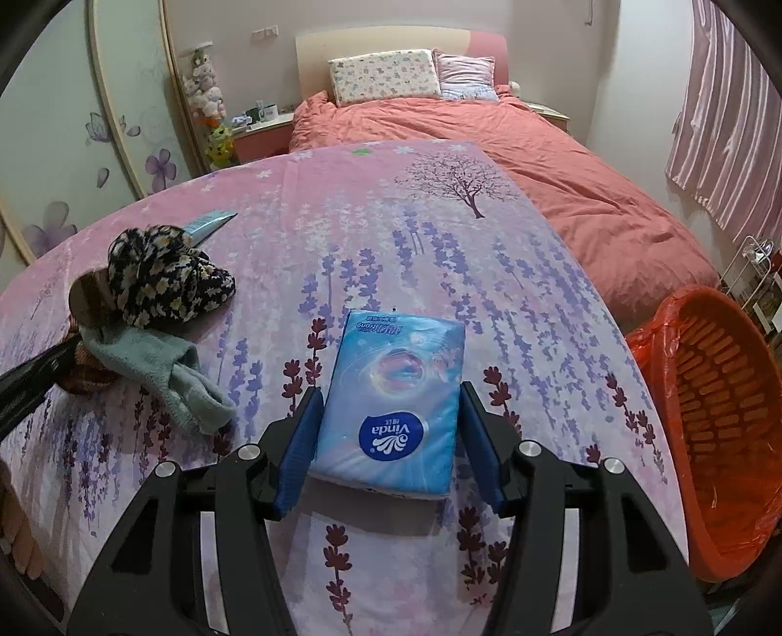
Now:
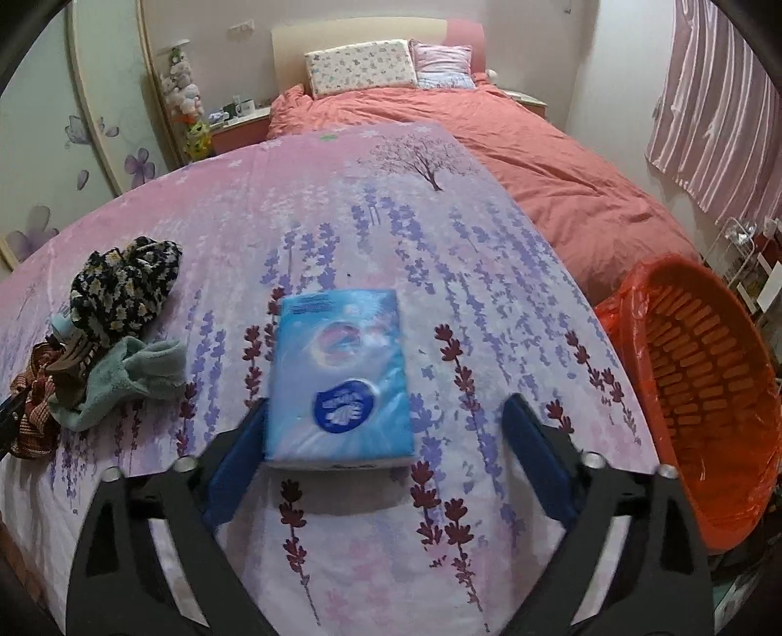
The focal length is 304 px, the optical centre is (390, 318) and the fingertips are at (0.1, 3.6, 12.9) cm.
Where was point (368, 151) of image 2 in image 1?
[405, 170]
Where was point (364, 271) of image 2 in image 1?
[410, 306]
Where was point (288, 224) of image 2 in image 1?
[325, 247]
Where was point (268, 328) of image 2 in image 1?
[309, 363]
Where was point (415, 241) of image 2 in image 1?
[460, 275]
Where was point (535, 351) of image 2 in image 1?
[577, 395]
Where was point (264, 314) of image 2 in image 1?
[305, 348]
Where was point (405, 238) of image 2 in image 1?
[450, 271]
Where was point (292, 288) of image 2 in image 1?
[334, 320]
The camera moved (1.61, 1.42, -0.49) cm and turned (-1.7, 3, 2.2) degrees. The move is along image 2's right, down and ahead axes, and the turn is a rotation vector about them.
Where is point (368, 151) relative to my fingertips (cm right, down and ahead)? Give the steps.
Same point in image 1: (405, 170)
Lens distortion: too large to triangulate
Estimated depth: about 26.6 cm
Right of the camera: about -2.1 cm
Down from the camera: about -16.4 cm
Offset = (right, down, depth) - fingertips = (-2.1, -16.4, 26.6) - (0.1, 3.6, 12.9) = (-2.2, -20.0, 13.7) cm
Would the fingertips close on that exact spot? no
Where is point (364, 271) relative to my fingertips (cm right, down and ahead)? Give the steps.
Same point in image 1: (410, 306)
Lens distortion: small
With the camera's turn undone = (410, 306) rotated by (1.7, -3, -2.2) degrees = (393, 297)
Disparity in x = 393 - 364 = 29 px
Pixels from centre = 393 - 390 = 3 px
Depth = (focal length * move right - pixels from centre * move ahead) / disparity = (304 * 1.61 - 3 * (-0.49)) / 29 = (489.44 - (-1.47)) / 29 = 490.91 / 29 = 16.9 cm
Right of the camera = (x - centre x) * depth / focal length = (364 - 390) * 16.9 / 304 = -1.4 cm
Down from the camera = (y - centre y) * depth / focal length = (271 - 318) * 16.9 / 304 = -2.6 cm
Offset = (right, down, depth) - fingertips = (-1.4, -2.6, 16.9) - (0.1, 3.6, 12.9) = (-1.5, -6.2, 4.0) cm
Would the fingertips close on that exact spot? no
